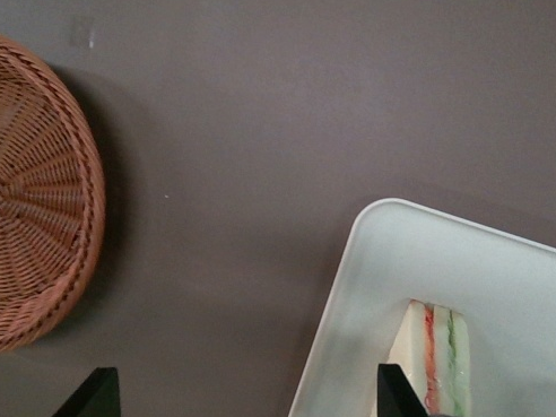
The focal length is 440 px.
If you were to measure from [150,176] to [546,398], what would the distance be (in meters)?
0.391

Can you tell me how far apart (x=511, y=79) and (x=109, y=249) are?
0.385 meters

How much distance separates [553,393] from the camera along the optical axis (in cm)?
35.7

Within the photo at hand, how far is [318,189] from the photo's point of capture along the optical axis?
0.383 metres

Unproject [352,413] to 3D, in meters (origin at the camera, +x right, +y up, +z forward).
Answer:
(0.066, -0.183, 0.390)

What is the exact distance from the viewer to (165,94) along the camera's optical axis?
0.401m

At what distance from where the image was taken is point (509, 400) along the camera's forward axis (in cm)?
36.4

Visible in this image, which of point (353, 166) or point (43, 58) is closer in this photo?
point (353, 166)

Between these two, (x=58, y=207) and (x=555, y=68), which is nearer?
(x=555, y=68)

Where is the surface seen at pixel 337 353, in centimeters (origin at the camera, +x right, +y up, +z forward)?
(5.3, -12.9, 38.9)

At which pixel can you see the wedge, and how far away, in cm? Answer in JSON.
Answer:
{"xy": [426, 370], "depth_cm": 34.2}

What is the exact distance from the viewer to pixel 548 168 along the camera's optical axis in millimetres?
347

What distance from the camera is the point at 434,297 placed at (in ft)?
1.212

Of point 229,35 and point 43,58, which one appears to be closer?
point 229,35

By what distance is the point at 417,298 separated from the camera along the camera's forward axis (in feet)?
1.221

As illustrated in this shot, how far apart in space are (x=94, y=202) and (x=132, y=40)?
6.17 inches

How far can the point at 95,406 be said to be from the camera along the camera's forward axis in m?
0.126

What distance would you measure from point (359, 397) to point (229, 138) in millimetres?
258
